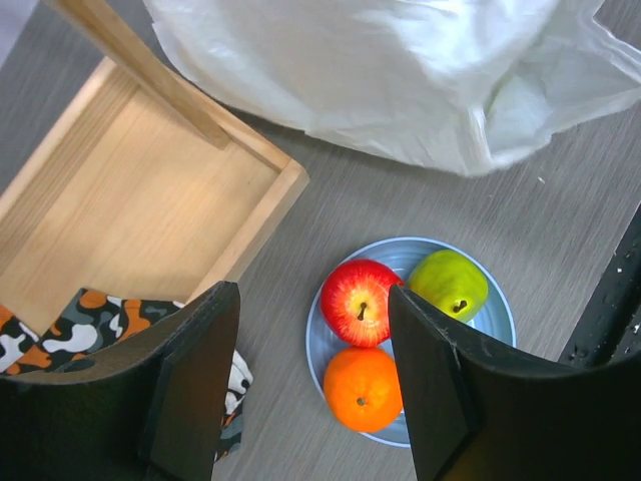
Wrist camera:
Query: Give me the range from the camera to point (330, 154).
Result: 420 mm
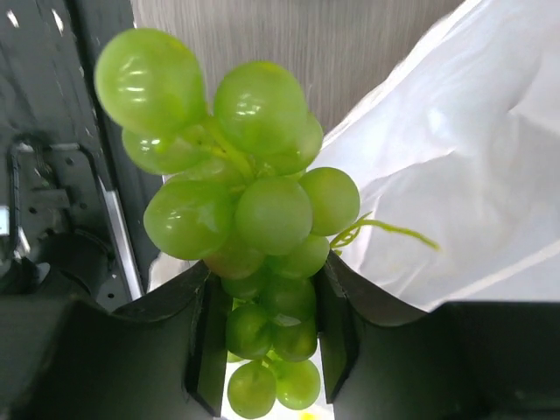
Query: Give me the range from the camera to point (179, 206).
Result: 83 mm
